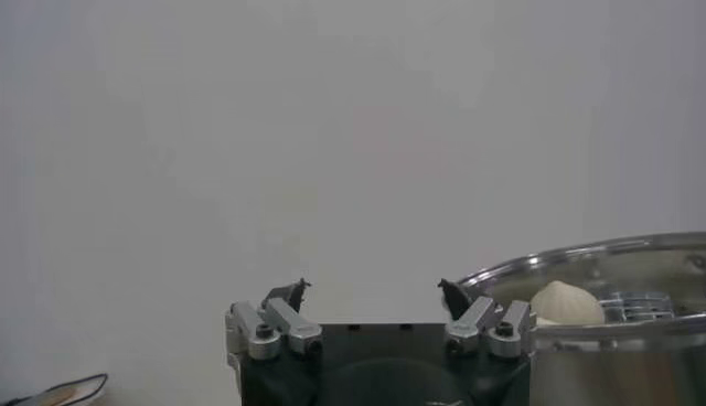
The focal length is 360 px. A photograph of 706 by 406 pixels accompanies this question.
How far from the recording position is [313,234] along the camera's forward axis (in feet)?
2.134

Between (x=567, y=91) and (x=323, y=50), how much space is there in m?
0.452

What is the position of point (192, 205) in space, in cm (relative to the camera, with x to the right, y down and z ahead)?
(-29.0, 0.2, 64.6)

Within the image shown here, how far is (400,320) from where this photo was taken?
651 millimetres

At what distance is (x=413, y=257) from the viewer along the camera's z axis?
2.141 ft

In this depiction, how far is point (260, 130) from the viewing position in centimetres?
64.9

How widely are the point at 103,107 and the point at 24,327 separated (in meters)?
0.412

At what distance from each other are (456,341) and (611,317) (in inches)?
13.94

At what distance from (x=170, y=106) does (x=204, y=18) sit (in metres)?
0.170

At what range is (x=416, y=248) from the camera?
0.653 metres

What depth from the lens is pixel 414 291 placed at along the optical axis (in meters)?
0.652

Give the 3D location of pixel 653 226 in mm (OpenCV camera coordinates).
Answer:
(544, 40, 653)

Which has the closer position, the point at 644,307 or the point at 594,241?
the point at 644,307

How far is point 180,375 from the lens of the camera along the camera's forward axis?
2.114ft

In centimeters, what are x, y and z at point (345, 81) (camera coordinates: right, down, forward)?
(-1.6, -22.2, 65.4)

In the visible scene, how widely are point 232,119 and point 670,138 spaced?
31.52 inches

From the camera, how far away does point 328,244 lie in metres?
0.651

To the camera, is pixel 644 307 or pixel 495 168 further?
pixel 495 168

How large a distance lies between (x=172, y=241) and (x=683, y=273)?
72.4cm

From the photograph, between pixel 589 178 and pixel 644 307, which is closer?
pixel 644 307

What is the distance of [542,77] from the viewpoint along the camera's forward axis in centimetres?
66.0
